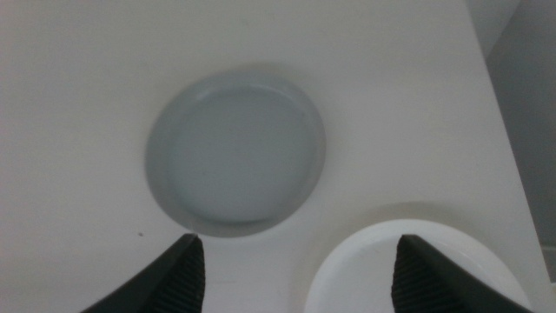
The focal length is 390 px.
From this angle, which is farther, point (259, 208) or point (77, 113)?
point (77, 113)

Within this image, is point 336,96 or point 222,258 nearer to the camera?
point 222,258

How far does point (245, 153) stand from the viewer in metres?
0.418

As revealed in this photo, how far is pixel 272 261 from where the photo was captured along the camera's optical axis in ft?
1.235

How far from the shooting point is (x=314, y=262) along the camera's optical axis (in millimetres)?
373

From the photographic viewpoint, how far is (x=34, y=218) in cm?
39.9

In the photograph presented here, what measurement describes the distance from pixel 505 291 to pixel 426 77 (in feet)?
0.738

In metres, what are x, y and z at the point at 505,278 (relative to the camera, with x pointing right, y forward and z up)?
(0.199, 0.346, -0.108)

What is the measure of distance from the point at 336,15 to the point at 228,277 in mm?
322

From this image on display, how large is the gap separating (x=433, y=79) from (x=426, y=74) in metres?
0.010

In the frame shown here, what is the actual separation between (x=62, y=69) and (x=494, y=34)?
66.7cm

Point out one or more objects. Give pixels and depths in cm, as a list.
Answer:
- white bowl [365, 274]: 36.5 cm
- grey bowl [236, 161]: 41.5 cm

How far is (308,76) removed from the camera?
445 millimetres

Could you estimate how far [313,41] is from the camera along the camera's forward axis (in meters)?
0.462

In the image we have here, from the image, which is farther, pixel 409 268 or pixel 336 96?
pixel 336 96

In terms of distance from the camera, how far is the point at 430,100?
1.384ft

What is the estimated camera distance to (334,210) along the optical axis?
389mm

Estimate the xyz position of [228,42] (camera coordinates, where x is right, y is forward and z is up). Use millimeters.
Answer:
(-60, 471, 136)
